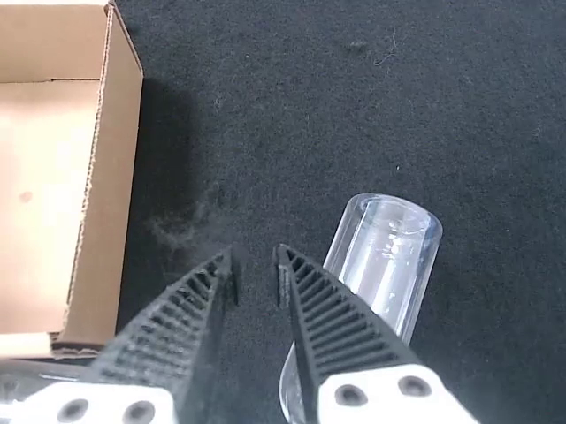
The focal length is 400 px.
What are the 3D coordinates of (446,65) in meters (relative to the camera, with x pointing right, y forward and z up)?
(0.098, 0.235, 0.083)

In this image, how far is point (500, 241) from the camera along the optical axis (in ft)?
0.65

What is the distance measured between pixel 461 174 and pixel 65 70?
8.62 inches

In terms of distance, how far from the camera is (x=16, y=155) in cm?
21.4

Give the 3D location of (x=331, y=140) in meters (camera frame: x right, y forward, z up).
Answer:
(0.029, 0.218, 0.037)

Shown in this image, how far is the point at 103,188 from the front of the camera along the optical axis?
0.17m

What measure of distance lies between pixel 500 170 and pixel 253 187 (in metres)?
0.13

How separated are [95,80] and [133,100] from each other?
0.04 meters

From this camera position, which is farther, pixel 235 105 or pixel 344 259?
pixel 235 105

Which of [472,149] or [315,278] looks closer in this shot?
[315,278]

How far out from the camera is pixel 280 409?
171 mm

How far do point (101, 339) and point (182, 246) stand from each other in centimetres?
5.4

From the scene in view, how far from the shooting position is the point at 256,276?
19.2cm

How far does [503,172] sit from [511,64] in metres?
0.07

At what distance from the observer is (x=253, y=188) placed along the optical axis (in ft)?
0.68

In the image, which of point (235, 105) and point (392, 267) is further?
point (235, 105)

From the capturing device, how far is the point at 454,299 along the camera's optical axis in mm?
187

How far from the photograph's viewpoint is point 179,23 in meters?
0.25

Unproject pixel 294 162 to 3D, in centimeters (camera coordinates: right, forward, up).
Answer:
(0.9, 21.3, 2.5)

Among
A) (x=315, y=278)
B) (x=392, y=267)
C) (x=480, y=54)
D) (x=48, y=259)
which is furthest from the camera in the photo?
(x=480, y=54)

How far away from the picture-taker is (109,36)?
0.17 m

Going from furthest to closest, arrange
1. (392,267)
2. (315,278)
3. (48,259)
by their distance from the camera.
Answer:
(48,259), (392,267), (315,278)

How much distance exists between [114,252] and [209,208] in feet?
0.16
